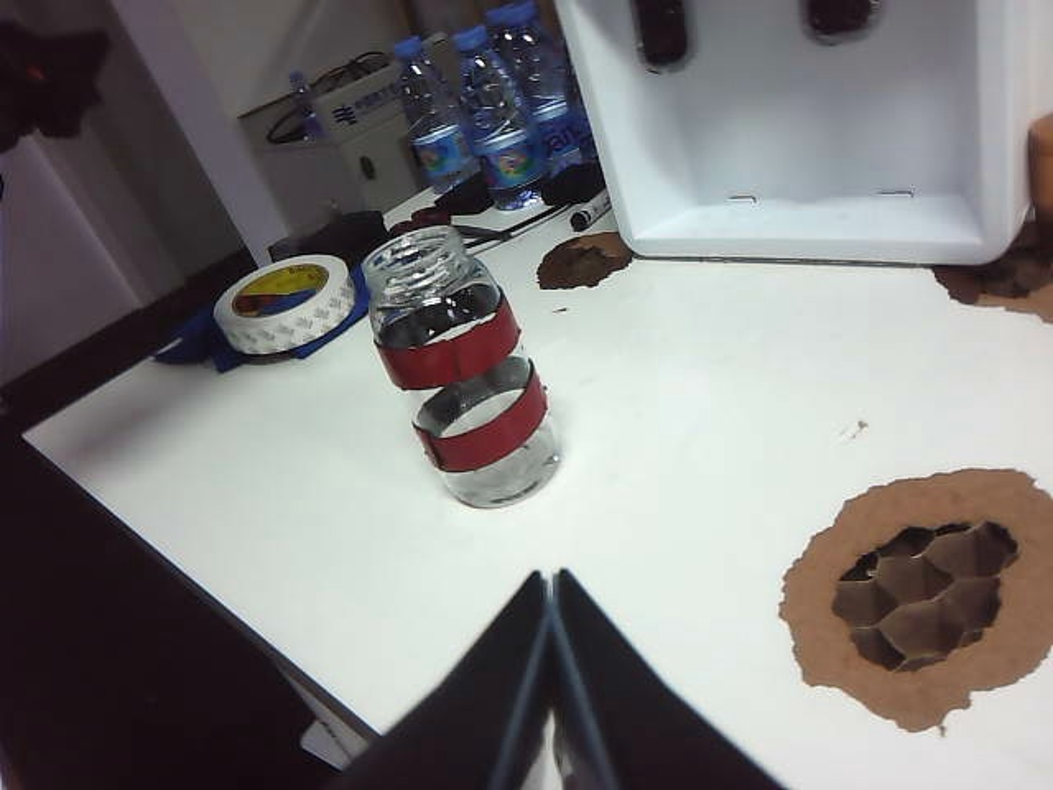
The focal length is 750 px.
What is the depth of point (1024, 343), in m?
0.343
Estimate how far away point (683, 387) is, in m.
0.401
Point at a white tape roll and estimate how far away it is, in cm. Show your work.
Pixel: (250, 313)
Edges: (221, 330), (349, 279)
Size in pixels = sqrt((349 - 221)^2 + (330 - 279)^2) = 138 px
Physical size ≈ 11.0 cm
Depth = focal length * physical size / size in pixels = 750 * 11.0 / 138 = 59.8 cm
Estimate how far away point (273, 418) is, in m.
0.529
